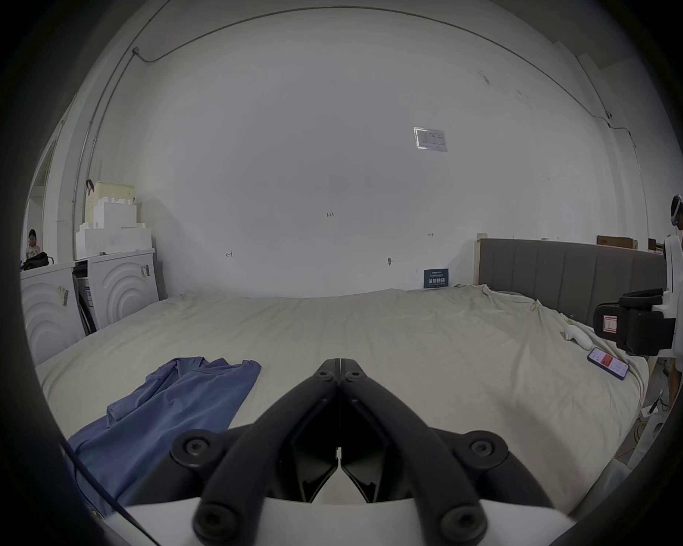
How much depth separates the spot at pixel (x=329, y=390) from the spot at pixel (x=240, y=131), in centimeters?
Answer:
~96.5cm
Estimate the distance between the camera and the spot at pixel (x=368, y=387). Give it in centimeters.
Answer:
~8.1cm
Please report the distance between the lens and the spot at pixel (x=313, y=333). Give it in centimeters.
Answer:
~66.9cm
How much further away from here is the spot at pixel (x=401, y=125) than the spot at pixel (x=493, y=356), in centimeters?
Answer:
~63.8cm
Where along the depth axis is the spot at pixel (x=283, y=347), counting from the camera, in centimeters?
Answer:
~57.4cm
